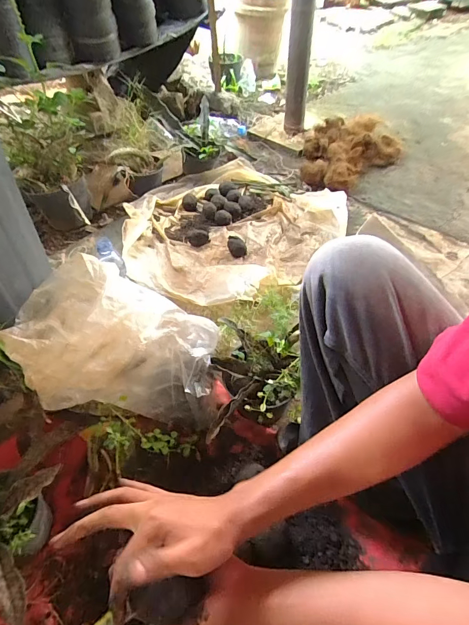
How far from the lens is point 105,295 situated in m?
0.545

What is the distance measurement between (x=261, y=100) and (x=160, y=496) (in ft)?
7.025

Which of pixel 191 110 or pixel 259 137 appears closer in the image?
pixel 259 137

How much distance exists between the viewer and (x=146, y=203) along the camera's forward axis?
47.69 inches

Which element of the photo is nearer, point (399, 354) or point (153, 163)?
point (399, 354)

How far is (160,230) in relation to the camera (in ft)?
3.789

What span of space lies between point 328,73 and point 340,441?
264.5cm

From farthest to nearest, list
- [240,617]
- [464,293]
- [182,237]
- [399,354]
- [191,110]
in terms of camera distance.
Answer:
[191,110] > [182,237] > [464,293] > [399,354] > [240,617]

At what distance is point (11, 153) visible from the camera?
3.672ft

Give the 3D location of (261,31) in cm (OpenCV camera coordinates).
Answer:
(14.4, -149.4, 194.3)

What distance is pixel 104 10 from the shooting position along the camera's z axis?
1278 millimetres

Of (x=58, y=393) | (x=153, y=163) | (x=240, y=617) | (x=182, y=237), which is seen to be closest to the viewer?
(x=240, y=617)

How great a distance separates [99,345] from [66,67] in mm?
1223

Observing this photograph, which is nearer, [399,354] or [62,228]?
[399,354]

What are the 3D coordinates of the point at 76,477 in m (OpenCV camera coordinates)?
(-0.288, 0.301, 0.665)

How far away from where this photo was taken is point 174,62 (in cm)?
176.8

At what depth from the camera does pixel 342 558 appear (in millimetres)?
563

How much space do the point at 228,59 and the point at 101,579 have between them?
229.9cm

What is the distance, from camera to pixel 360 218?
117.5 centimetres

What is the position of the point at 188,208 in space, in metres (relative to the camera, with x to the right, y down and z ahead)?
(-0.155, -0.352, 1.232)

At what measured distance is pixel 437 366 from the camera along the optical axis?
1.142ft

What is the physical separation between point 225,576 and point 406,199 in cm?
126.5

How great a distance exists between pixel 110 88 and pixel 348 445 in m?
1.694
